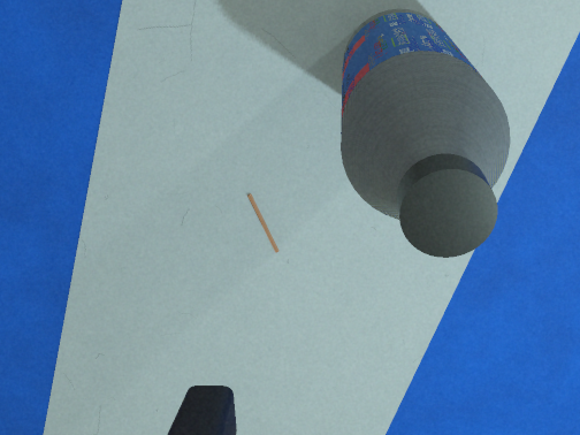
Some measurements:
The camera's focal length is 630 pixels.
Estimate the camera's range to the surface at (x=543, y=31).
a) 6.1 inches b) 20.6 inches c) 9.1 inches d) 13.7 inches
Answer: d) 13.7 inches
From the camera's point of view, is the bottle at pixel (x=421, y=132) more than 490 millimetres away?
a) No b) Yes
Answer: a) No
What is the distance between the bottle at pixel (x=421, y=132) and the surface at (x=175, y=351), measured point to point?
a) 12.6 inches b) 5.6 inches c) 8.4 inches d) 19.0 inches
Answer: a) 12.6 inches
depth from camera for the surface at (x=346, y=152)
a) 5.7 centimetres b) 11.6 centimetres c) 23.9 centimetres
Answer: c) 23.9 centimetres
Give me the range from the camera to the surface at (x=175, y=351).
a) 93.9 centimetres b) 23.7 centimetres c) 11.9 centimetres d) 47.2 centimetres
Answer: d) 47.2 centimetres
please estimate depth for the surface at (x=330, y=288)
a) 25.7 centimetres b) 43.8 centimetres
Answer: b) 43.8 centimetres
